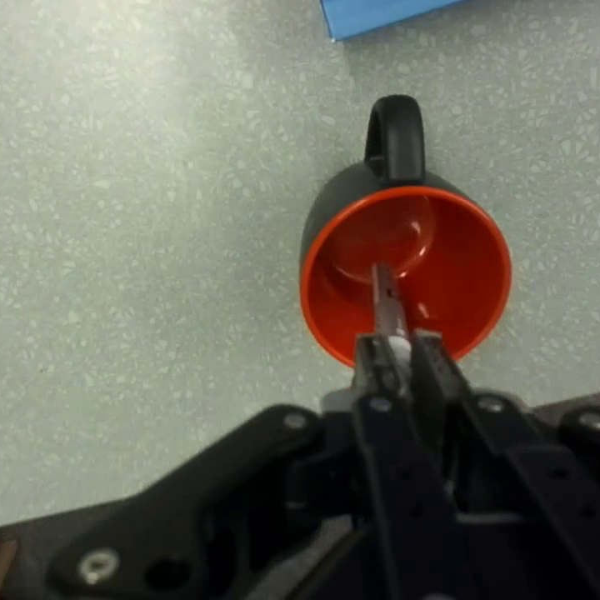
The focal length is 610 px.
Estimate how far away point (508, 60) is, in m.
0.296
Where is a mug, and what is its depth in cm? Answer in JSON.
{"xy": [392, 215], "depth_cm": 31.9}
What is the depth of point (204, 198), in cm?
32.5
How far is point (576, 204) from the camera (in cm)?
32.9
